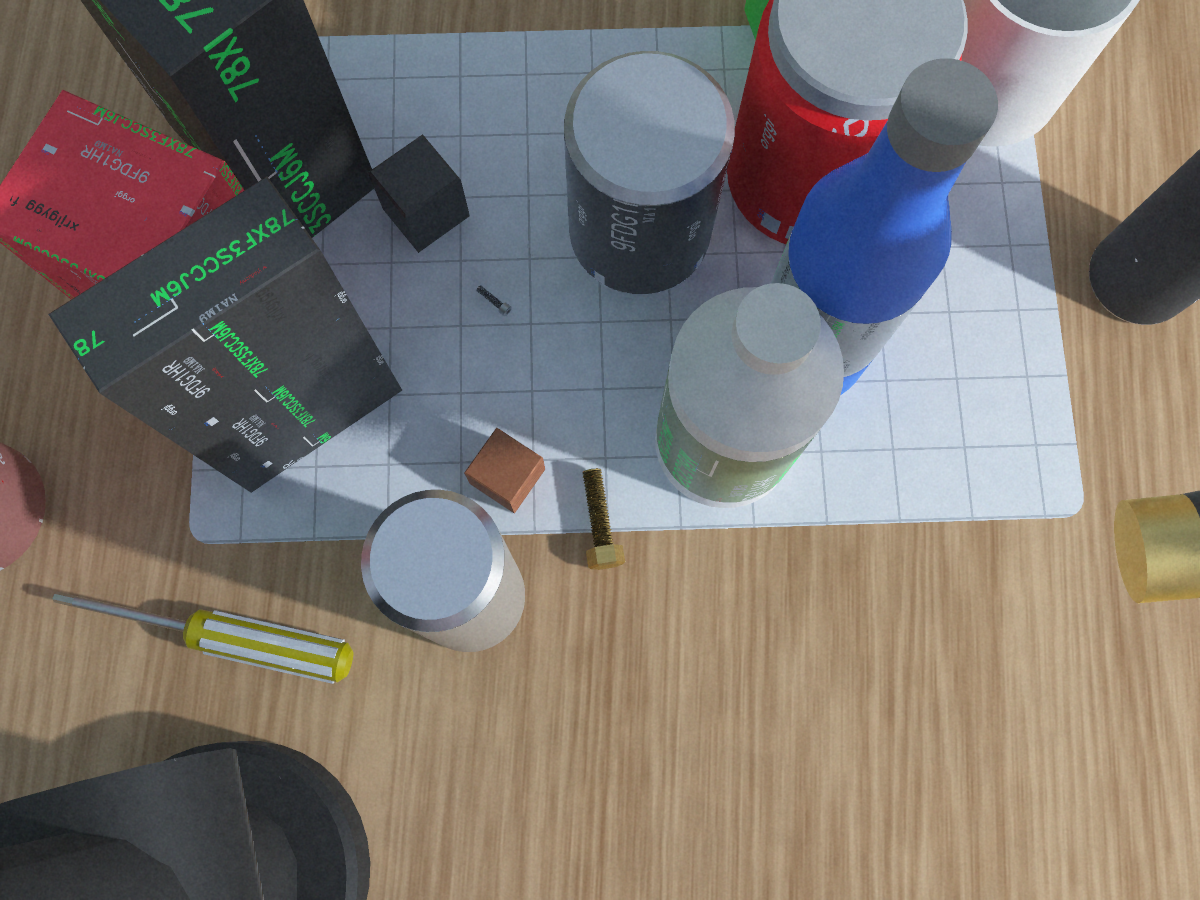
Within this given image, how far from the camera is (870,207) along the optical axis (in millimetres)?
389

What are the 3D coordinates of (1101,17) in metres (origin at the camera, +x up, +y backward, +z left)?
(0.214, -0.546, -0.249)

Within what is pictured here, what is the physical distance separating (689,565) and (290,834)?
0.714 ft

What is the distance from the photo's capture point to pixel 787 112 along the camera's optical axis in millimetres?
468

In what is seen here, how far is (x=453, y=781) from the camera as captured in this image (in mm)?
514

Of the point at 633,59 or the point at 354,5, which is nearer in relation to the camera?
the point at 633,59

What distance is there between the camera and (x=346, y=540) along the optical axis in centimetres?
54.0

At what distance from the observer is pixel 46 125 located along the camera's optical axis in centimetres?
44.9

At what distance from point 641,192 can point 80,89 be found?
1.113 feet

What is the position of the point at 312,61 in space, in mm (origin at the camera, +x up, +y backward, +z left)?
(165, -467, 122)

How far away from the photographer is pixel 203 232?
1.284ft

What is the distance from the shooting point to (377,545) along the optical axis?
405 millimetres

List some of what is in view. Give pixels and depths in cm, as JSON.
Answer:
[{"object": "screwdriver", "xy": [243, 639], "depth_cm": 51.0}, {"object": "bolt", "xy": [600, 525], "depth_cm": 53.1}]

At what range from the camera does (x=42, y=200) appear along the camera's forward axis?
0.441 meters

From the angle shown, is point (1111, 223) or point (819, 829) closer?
point (819, 829)

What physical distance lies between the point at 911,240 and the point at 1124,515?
127 millimetres

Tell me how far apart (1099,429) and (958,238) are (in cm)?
12.1

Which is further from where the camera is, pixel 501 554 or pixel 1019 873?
pixel 1019 873
